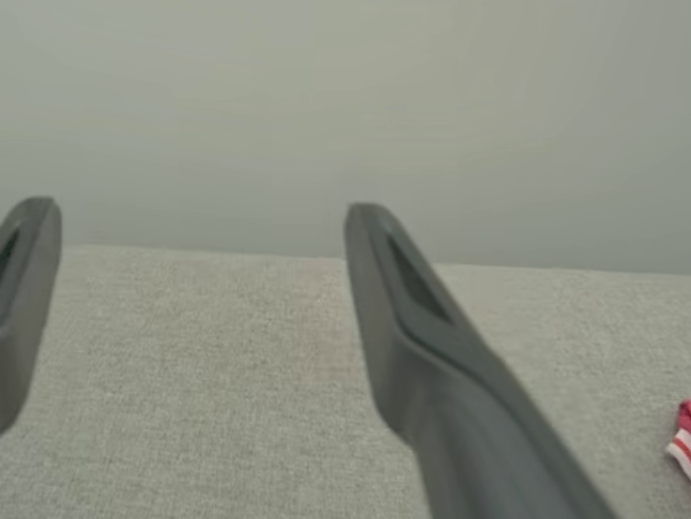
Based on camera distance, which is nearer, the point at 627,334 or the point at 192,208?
the point at 627,334

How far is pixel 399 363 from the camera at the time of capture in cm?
9.0

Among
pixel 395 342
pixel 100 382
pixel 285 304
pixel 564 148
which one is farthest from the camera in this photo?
pixel 564 148

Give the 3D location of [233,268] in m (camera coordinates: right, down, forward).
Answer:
(-0.072, 0.006, 0.461)

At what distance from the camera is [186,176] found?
661mm

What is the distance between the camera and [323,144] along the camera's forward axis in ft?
2.105

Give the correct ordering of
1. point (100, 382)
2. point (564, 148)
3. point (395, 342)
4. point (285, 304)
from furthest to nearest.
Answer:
point (564, 148)
point (285, 304)
point (100, 382)
point (395, 342)

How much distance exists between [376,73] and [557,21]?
5.55 inches

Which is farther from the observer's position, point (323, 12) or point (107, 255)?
point (323, 12)

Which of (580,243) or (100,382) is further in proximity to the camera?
(580,243)

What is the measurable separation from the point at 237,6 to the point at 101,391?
1.198ft

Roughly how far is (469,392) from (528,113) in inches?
22.55

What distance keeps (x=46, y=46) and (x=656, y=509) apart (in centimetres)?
54.9

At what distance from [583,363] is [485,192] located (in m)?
0.286

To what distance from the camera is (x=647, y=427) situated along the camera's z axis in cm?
36.2

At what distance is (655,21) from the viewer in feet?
1.919

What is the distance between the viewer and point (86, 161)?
65.6cm

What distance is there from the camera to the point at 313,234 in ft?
2.266

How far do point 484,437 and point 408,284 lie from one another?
24mm

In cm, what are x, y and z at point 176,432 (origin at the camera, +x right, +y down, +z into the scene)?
(-7.4, 7.6, 31.9)

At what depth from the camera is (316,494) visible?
0.300 meters

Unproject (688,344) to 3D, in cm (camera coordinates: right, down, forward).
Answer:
(17.3, 4.1, 42.8)

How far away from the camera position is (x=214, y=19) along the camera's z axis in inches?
22.86
